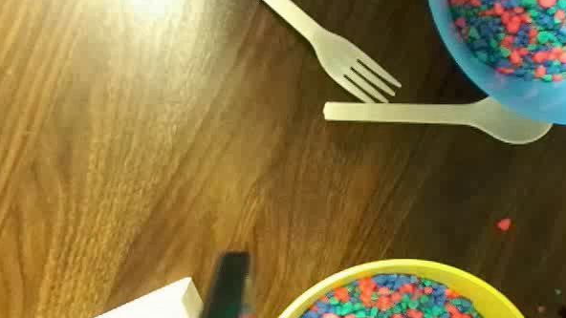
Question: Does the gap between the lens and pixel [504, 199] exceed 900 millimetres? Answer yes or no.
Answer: no

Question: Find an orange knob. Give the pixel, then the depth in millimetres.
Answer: I don't see any orange knob in this image.

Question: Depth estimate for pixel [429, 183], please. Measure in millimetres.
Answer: 450 millimetres

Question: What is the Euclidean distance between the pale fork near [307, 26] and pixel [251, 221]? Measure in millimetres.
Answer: 127 millimetres

